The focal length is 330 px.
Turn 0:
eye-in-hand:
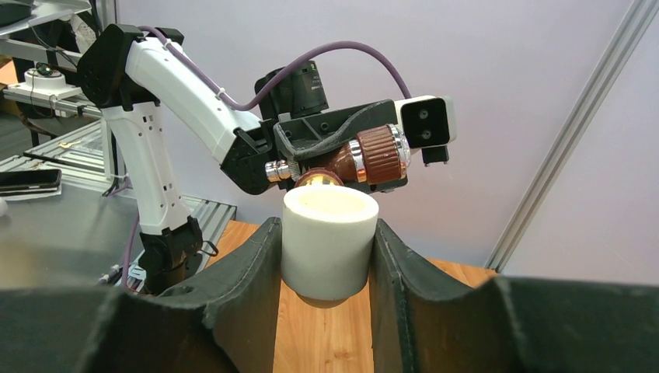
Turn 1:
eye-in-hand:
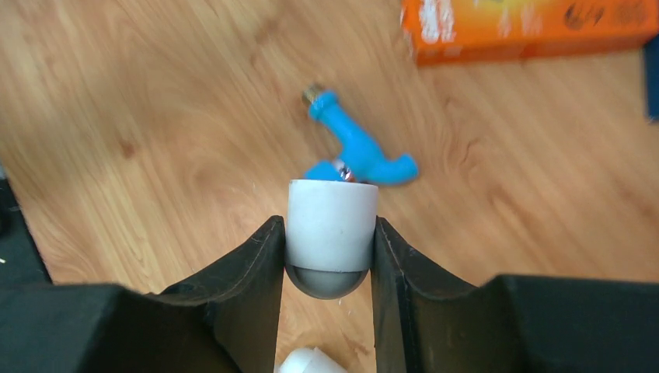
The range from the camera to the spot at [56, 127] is 315 mm.
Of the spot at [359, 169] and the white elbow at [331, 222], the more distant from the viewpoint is the spot at [359, 169].
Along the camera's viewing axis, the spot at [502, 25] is 255 mm out.
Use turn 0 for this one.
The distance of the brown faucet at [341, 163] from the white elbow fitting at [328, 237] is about 113 mm.
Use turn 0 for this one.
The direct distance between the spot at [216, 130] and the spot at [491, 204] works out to 729 mm.
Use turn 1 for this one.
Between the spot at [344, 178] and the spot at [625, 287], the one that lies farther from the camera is the spot at [344, 178].
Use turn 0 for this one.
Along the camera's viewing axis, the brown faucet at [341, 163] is 214 mm out.
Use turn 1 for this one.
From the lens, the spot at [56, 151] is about 311 mm away.
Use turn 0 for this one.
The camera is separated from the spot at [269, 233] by 119 mm.
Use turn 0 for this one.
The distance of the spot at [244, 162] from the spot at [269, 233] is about 265 mm.
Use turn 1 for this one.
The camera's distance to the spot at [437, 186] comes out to 266 mm.
